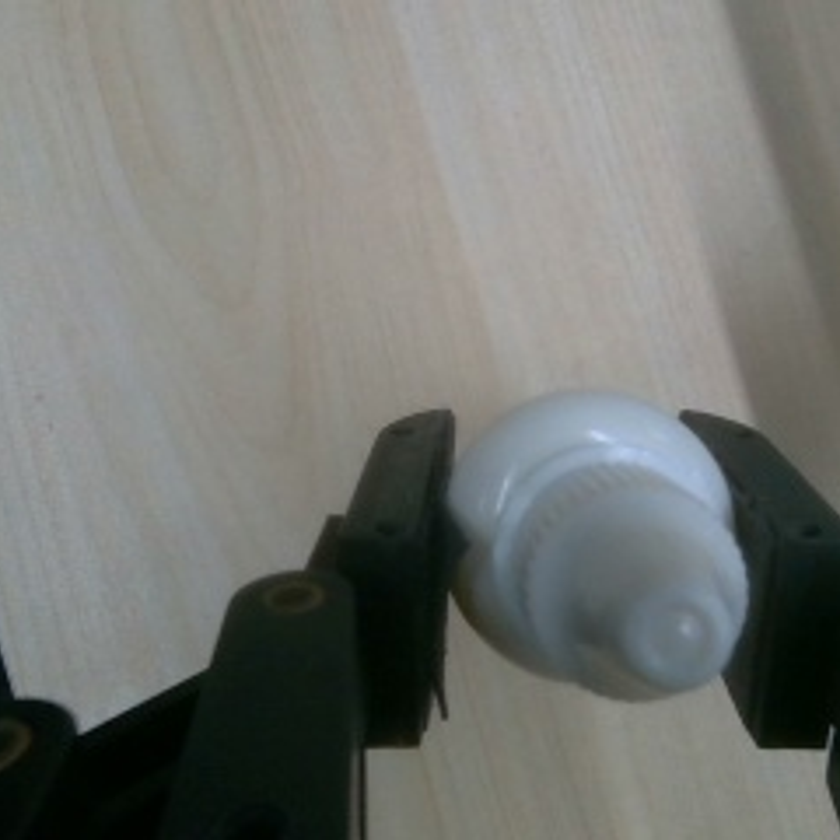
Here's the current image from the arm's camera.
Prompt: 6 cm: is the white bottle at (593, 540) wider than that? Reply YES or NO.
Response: NO

